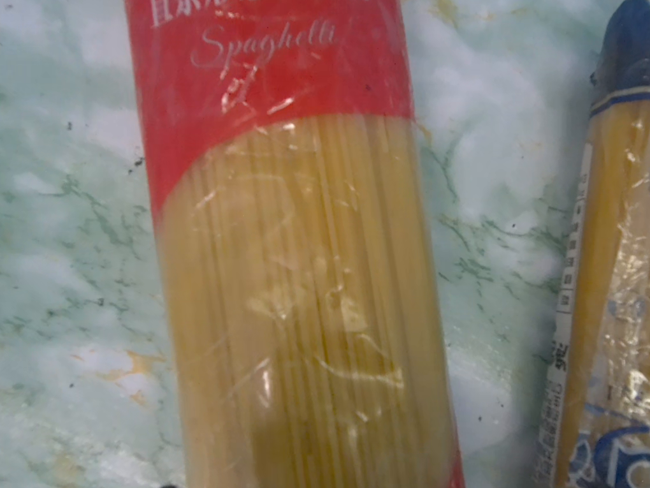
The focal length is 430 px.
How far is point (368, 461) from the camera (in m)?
0.110
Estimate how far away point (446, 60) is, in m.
0.150
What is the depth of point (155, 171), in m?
0.119
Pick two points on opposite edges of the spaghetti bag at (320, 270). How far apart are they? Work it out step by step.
Real size ~ 7.5 cm
Edges: (165, 291), (430, 256)
Apparent size = sqrt((430 - 165)**2 + (291 - 256)**2) = 267 px
